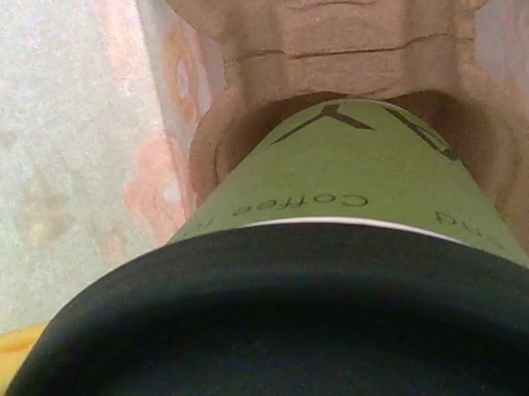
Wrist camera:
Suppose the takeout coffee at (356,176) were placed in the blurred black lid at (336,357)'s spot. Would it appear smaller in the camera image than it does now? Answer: no
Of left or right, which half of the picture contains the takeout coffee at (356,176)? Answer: right
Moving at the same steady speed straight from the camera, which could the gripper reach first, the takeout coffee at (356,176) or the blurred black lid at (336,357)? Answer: the blurred black lid
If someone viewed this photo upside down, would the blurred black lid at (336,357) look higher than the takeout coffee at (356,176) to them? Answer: yes
